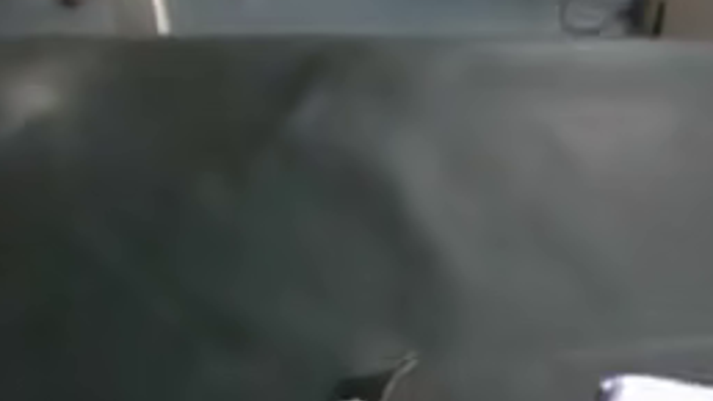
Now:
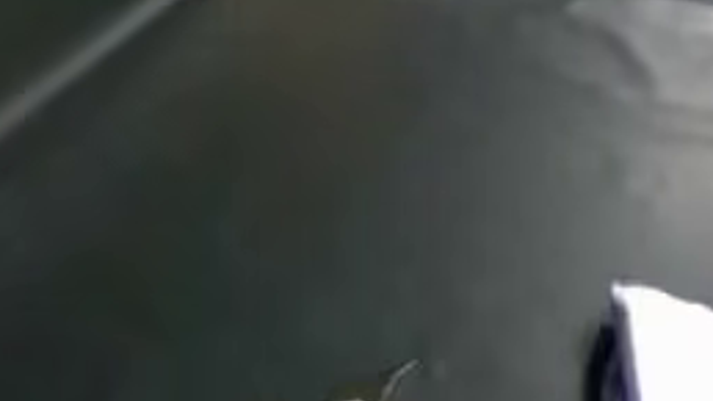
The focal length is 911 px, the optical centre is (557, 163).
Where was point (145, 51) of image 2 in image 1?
out of view
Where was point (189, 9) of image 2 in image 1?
out of view
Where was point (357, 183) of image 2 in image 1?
out of view
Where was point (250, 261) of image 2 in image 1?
out of view
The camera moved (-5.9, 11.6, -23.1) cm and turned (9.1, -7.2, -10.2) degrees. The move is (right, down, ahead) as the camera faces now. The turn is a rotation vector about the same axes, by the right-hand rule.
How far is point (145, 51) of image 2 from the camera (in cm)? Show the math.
Match in image 1: out of view, so can't triangulate
Estimated depth ≈ 41.9 cm
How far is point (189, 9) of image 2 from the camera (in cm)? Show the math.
Match in image 1: out of view, so can't triangulate
Estimated depth ≈ 46.5 cm
